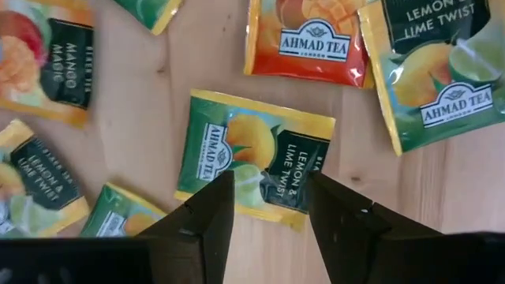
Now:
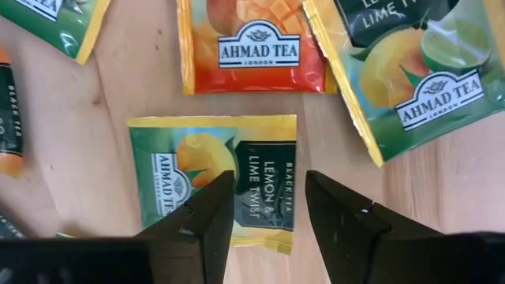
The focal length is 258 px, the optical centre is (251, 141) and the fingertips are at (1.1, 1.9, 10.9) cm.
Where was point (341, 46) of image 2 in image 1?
[383, 51]
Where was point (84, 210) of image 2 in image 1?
[130, 166]
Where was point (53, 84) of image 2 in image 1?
[125, 50]
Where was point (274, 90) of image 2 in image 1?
[321, 80]
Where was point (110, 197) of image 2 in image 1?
[157, 157]
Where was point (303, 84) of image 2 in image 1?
[346, 78]
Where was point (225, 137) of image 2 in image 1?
[271, 124]
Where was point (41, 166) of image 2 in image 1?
[100, 122]
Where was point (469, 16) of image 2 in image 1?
[490, 40]
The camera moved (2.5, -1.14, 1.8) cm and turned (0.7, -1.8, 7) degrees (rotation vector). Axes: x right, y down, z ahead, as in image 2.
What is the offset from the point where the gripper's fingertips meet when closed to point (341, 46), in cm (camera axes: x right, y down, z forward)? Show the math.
Match in image 1: (383, 51)
Lens distortion: small
Corrected for the turn = (383, 51) rotated by (-0.7, 1.8, -7) degrees = (381, 37)
Disparity in x = 381 - 341 = 40 px
Pixels from centre = 381 - 251 = 130 px
Depth = (focal length * move right - pixels from centre * move ahead) / disparity = (258 * 2.5 - 130 * 1.8) / 40 = (645 - 234) / 40 = 411 / 40 = 10.3 cm
Right of the camera = (x - centre x) * depth / focal length = (341 - 251) * 10.3 / 258 = 3.6 cm
Down from the camera = (y - centre y) * depth / focal length = (46 - 141) * 10.3 / 258 = -3.8 cm
From the fingertips = (right, down, depth) - fingertips = (3.6, -3.8, 10.3) - (1.1, 1.9, 10.9) = (2.5, -5.7, -0.6) cm
Is that point where the fingertips would close? no
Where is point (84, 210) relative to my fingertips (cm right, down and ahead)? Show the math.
Match in image 1: (130, 166)
Lens distortion: small
Corrected for the turn = (130, 166) rotated by (-0.7, 1.8, -7) degrees = (144, 183)
Disparity in x = 144 - 84 = 60 px
Pixels from centre = 144 - 251 = -107 px
Depth = (focal length * move right - pixels from centre * move ahead) / disparity = (258 * 2.5 - (-107) * 1.8) / 60 = (645 - (-192.6)) / 60 = 837.6 / 60 = 14.0 cm
Right of the camera = (x - centre x) * depth / focal length = (84 - 251) * 14.0 / 258 = -9.1 cm
Down from the camera = (y - centre y) * depth / focal length = (210 - 141) * 14.0 / 258 = 3.7 cm
From the fingertips = (right, down, depth) - fingertips = (-9.1, 3.7, 14.0) - (1.1, 1.9, 10.9) = (-10.2, 1.8, 3.1) cm
Is that point where the fingertips would close? no
